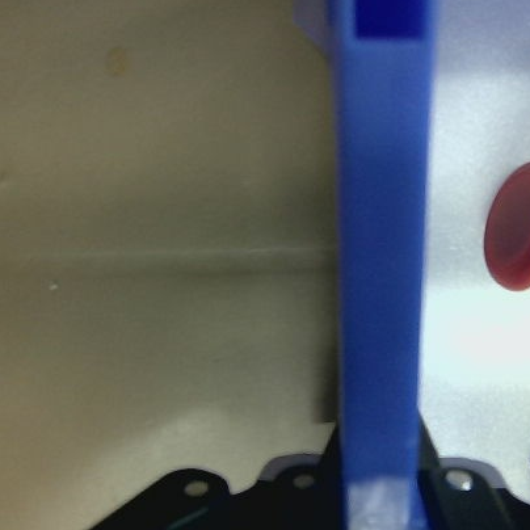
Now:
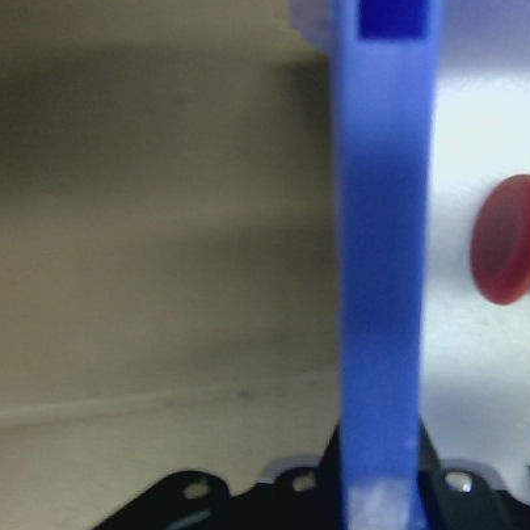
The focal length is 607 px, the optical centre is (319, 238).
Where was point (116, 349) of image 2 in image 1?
out of view
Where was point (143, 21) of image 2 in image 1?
out of view
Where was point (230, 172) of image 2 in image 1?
out of view
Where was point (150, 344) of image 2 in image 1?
out of view
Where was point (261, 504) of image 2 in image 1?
on the gripper
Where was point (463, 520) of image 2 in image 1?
on the gripper
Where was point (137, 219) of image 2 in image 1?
out of view
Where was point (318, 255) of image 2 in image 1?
out of view
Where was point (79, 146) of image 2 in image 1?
out of view
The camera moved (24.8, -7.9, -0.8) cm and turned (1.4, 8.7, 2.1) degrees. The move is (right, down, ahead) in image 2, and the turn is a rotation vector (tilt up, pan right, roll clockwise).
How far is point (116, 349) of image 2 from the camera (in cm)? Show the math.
Match in image 1: out of view, so can't triangulate
Estimated depth ≈ 28.9 cm
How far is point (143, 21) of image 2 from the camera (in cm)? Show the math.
Match in image 1: out of view, so can't triangulate
Estimated depth ≈ 25.2 cm
